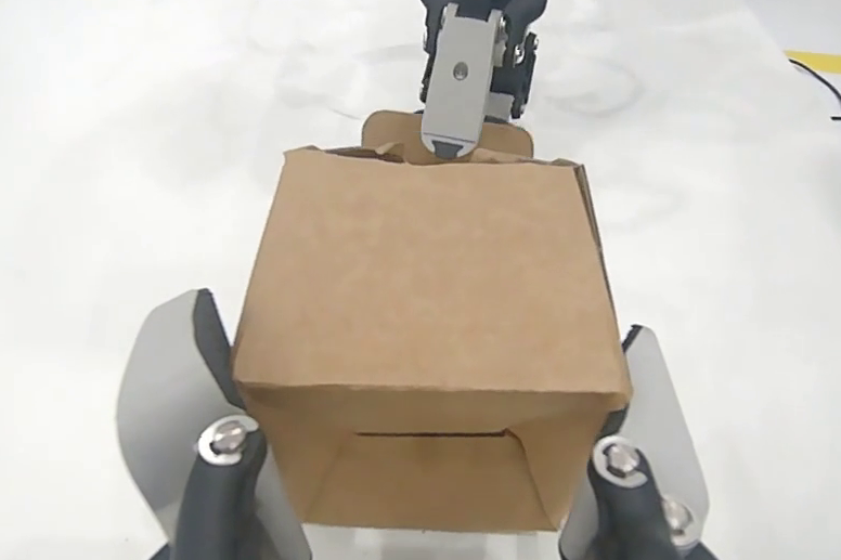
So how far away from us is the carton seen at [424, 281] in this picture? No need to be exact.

The camera is separated from the carton seen at [424, 281] by 12 centimeters.

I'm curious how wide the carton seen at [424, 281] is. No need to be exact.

Measured across, the carton seen at [424, 281] comes to 8 centimeters.

